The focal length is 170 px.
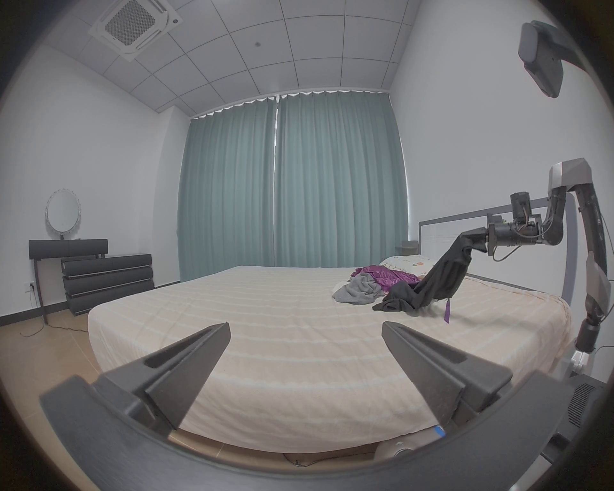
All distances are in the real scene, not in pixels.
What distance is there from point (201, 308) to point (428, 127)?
87.53 inches

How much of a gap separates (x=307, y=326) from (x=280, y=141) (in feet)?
7.409

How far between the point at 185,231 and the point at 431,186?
320.0 cm

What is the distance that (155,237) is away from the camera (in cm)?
183.7

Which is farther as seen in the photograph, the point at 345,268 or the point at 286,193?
the point at 286,193

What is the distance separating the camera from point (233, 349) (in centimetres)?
35.8

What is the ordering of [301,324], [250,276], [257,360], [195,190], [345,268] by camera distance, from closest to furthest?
[257,360] < [301,324] < [250,276] < [345,268] < [195,190]

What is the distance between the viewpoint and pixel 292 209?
200.8 cm

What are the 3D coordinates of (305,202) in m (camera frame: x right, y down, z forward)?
(-0.008, -0.523, 1.988)

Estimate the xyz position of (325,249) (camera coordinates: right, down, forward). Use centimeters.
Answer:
(22.2, 4.6, 198.2)

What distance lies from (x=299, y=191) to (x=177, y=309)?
5.830 feet

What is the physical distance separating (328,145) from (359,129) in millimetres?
512

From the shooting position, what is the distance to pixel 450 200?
106.4 cm

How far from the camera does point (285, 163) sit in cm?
199.9

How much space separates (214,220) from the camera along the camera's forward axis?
2134 millimetres

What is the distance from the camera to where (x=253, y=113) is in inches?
79.96

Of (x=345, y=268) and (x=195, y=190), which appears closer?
(x=345, y=268)

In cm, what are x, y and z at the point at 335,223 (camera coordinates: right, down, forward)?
(35.1, -25.6, 195.7)

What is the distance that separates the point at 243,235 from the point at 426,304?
2.061 metres

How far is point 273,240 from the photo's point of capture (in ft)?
6.704

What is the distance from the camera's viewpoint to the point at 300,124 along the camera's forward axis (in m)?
1.961

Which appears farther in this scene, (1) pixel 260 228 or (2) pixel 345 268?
(1) pixel 260 228

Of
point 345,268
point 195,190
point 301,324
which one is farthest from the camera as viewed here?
point 195,190
